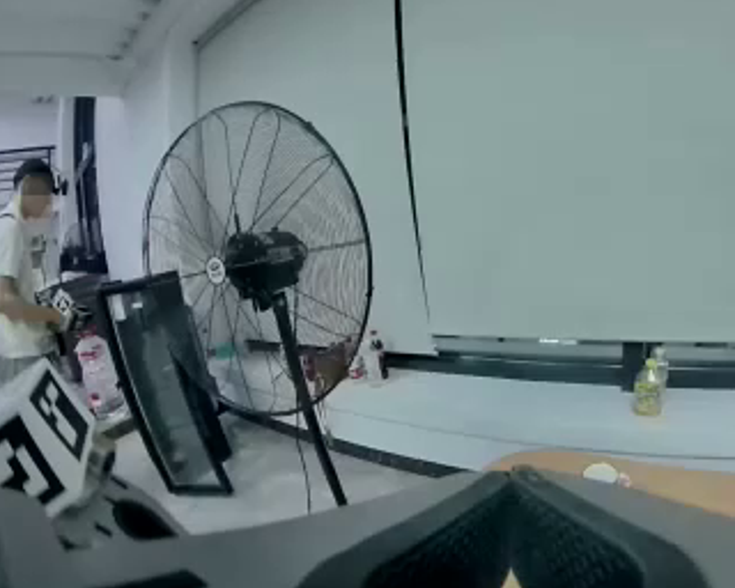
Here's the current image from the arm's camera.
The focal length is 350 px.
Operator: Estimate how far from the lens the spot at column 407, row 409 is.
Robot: 142.2 cm
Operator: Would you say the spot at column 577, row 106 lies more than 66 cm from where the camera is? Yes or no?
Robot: Yes
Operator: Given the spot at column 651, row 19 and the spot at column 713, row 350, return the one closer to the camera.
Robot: The spot at column 651, row 19
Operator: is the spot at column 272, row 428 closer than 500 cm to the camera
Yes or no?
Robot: Yes
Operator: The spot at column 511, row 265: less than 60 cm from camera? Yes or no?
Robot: No
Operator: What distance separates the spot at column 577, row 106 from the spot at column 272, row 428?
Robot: 236.1 cm
